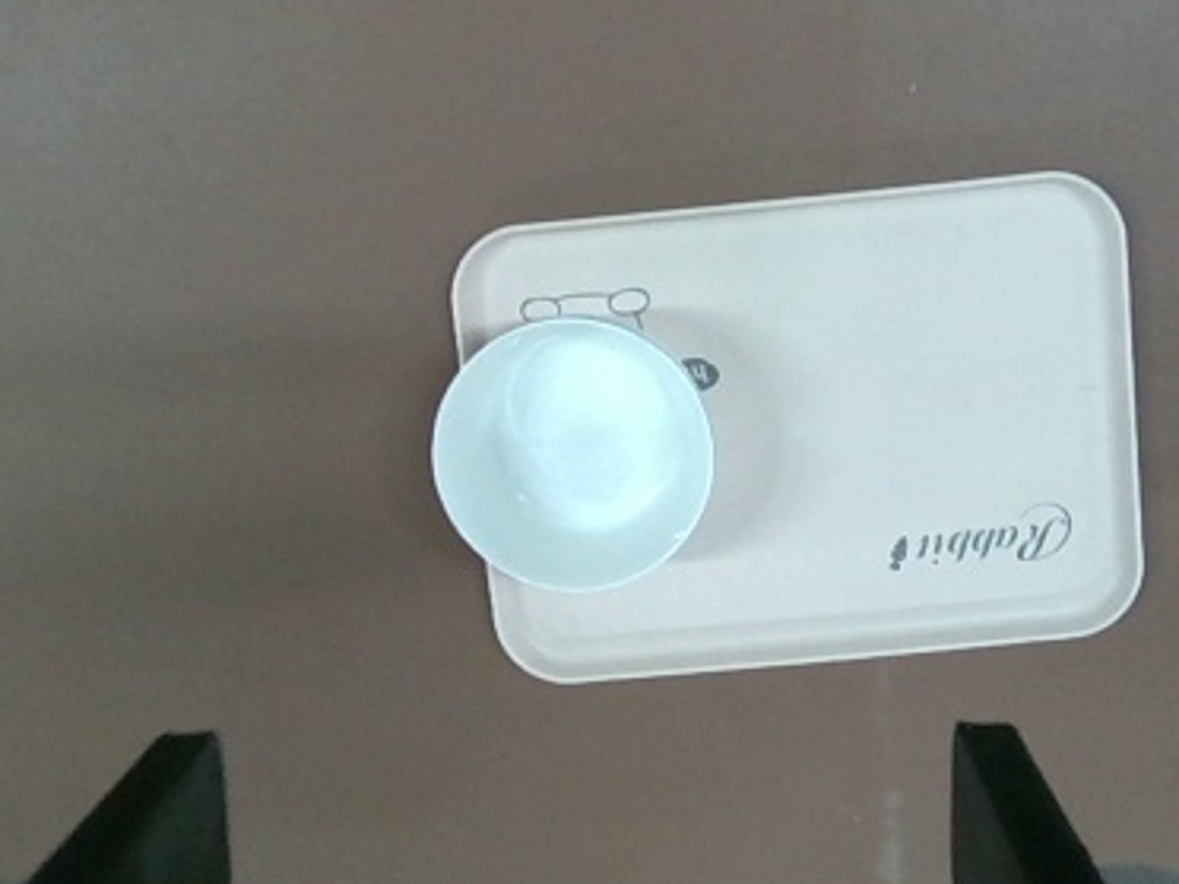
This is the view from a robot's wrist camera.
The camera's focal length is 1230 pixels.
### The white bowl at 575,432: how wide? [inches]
4.7 in

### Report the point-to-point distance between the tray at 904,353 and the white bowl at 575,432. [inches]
6.1 in

